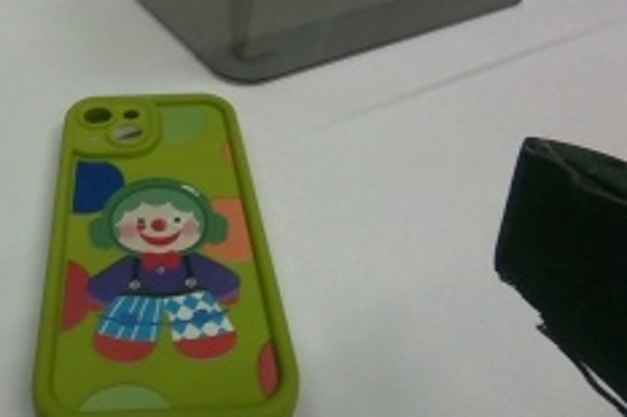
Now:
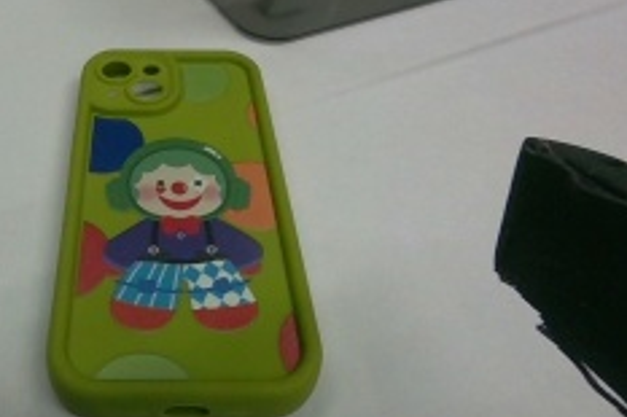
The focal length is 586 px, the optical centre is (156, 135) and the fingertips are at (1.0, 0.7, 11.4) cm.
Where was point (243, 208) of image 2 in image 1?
[221, 242]
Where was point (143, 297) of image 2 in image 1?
[125, 330]
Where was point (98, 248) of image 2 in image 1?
[81, 286]
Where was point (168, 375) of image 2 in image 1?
[150, 405]
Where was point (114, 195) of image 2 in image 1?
[96, 234]
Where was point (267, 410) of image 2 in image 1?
out of view
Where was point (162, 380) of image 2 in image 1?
[145, 410]
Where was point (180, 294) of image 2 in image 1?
[161, 326]
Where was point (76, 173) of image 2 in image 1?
[60, 215]
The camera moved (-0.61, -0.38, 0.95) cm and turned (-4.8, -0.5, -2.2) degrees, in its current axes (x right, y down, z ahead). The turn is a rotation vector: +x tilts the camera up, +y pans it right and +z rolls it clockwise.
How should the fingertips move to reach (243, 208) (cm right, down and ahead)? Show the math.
Same point in image 1: (221, 242)
Lens distortion: small
Without the rotation = (221, 242) rotated by (4.8, 0.5, 2.2) degrees = (222, 194)
Disparity in x = 222 - 243 = -21 px
Pixels from centre = 222 - 156 = 66 px
Depth = (focal length × move right - pixels from centre × move ahead) / disparity = (586 × (-0.61) - 66 × 0.95) / (-21) = (-357.46 - 62.7) / (-21) = -420.16 / (-21) = 20.0 cm
Right of the camera = (x - centre x) × depth / focal length = (243 - 156) × 20.0 / 586 = 3.0 cm
Down from the camera = (y - centre y) × depth / focal length = (208 - 135) × 20.0 / 586 = 2.5 cm
Offset = (right, down, depth) - fingertips = (3.0, 2.5, 20.0) - (1.0, 0.7, 11.4) = (2.0, 1.8, 8.6) cm
Between the fingers? no
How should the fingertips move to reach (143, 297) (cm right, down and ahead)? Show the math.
Same point in image 1: (125, 330)
Lens distortion: small
Without the rotation = (125, 330) rotated by (4.8, 0.5, 2.2) degrees = (124, 276)
Disparity in y = 276 - 297 = -21 px
Pixels from centre = 276 - 135 = 141 px
Depth = (focal length × move down - pixels from centre × move ahead) / disparity = (586 × (-0.38) - 141 × 0.95) / (-21) = (-222.68 - 133.95) / (-21) = -356.63 / (-21) = 17.0 cm
Right of the camera = (x - centre x) × depth / focal length = (143 - 156) × 17.0 / 586 = -0.4 cm
Down from the camera = (y - centre y) × depth / focal length = (297 - 135) × 17.0 / 586 = 4.7 cm
Offset = (right, down, depth) - fingertips = (-0.4, 4.7, 17.0) - (1.0, 0.7, 11.4) = (-1.4, 4.0, 5.6) cm
Between the fingers? no
